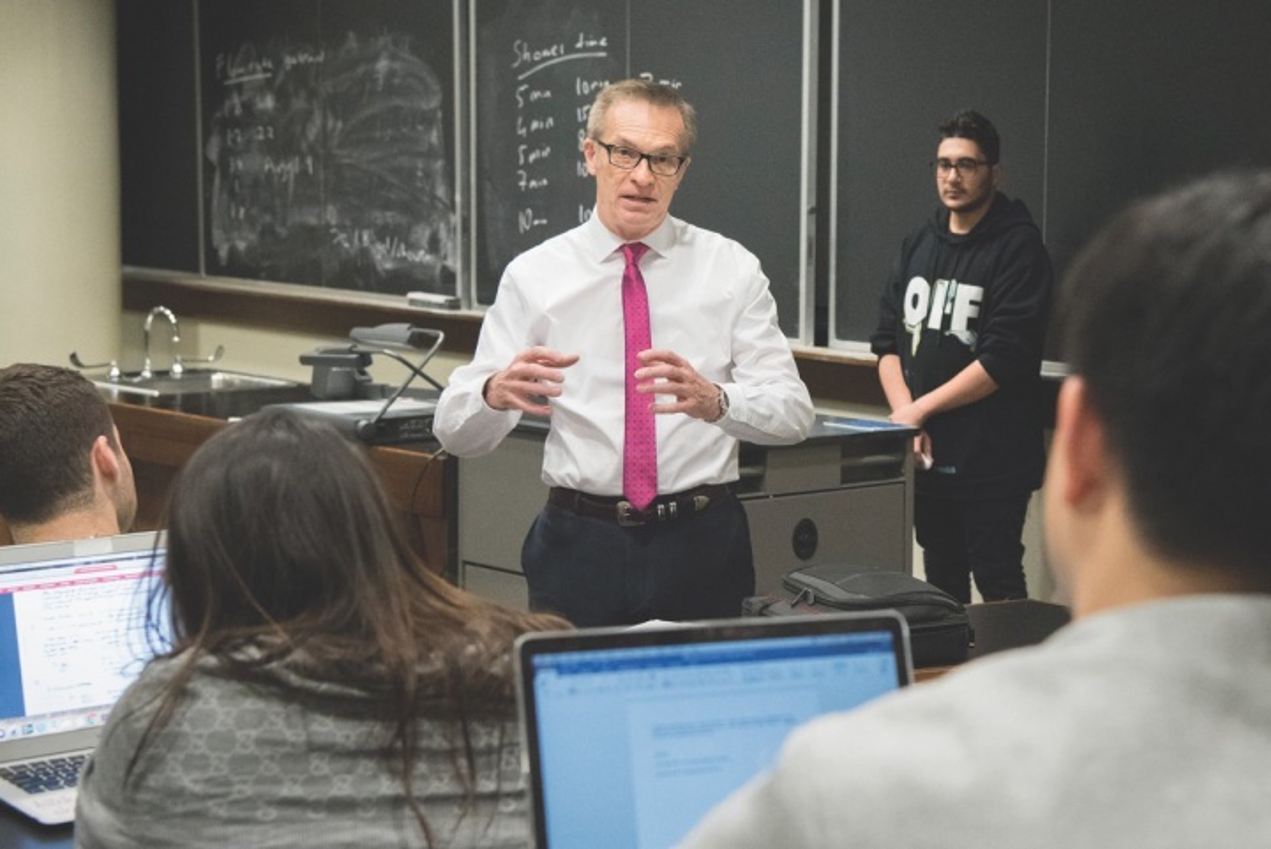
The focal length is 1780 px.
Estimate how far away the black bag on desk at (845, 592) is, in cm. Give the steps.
Edge pixels: (752, 597), (963, 662)
Real size ≈ 31.0 cm
Size in the image = √((963 − 752)² + (662 − 597)²) = 221 px
Distance from the camera = focal length × real size / size in the image = 1780 × 31.0 / 221 = 249.7 cm
